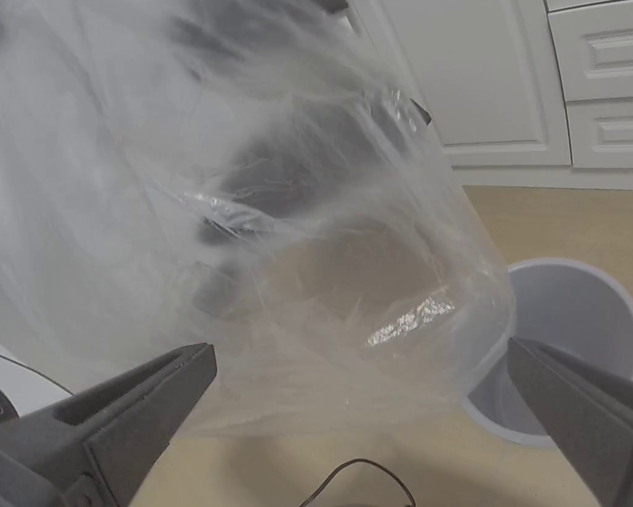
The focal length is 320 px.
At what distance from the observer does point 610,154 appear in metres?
0.48

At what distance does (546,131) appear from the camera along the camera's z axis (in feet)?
1.81

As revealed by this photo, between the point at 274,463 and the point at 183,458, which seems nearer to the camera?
the point at 274,463

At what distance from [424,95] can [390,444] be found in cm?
76.0

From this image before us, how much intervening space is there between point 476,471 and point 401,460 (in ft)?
0.44

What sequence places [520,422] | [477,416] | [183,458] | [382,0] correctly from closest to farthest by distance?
[477,416] < [520,422] < [382,0] < [183,458]

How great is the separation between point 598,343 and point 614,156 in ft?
1.43

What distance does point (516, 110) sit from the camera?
556 mm

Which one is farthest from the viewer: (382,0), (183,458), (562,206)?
(183,458)

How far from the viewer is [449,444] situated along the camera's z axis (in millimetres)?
491

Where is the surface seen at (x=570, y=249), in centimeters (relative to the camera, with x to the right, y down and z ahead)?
(53.6, 1.5, 55.5)

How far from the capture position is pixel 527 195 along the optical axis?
0.70m

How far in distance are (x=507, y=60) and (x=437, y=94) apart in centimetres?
19.4

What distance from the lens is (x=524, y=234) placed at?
0.65 metres

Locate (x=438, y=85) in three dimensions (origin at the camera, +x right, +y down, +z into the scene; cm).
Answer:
(28.2, -38.4, 63.3)

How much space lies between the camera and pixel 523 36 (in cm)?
42.3

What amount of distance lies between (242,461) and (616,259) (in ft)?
2.98

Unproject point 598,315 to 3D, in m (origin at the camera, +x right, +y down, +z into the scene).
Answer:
(0.356, 0.098, 0.320)

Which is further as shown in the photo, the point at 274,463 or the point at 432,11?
the point at 274,463

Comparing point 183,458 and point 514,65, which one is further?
point 183,458

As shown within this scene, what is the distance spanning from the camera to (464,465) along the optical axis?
1.488ft

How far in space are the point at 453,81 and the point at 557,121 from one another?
0.818ft

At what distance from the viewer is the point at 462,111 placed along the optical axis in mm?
650
